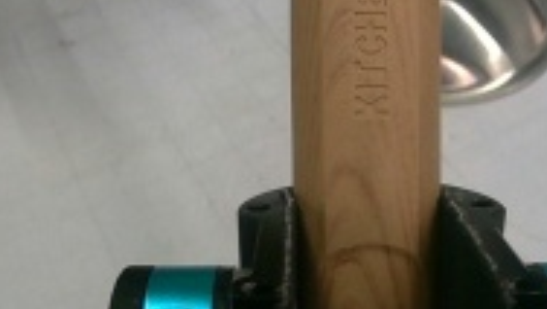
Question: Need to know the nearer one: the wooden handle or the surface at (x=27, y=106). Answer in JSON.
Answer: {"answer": "wooden handle"}

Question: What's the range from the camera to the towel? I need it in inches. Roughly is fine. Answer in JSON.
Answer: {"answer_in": null}

